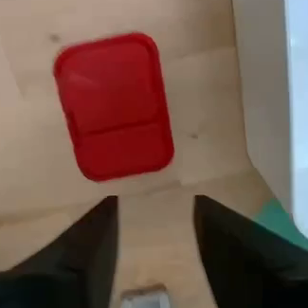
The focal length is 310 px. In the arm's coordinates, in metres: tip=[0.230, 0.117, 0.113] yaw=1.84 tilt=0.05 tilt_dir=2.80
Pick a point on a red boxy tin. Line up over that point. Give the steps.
Red boxy tin: pixel (114, 103)
Where the gripper would land: (142, 170)
Gap right in the picture ≈ -0.014 m
Gap up in the picture ≈ 0.033 m
Picture right, in the arm's axes = (cos(yaw), sin(yaw)) = (cos(1.84), sin(1.84)) = (-0.266, 0.964)
Picture up, in the arm's axes = (-sin(yaw), cos(yaw)) = (-0.964, -0.266)
Move = gap right × picture right + gap up × picture up = -0.014 × (-0.266, 0.964) + 0.033 × (-0.964, -0.266) = (-0.028, -0.022) m
Target = tip + move = (0.230, 0.117) + (-0.028, -0.022) = (0.202, 0.095) m
Length of the move = √((-0.028)² + (-0.022)²) = 0.036 m
Lined up already (within 0.02 m)? 0.036 ≥ 0.02, so no
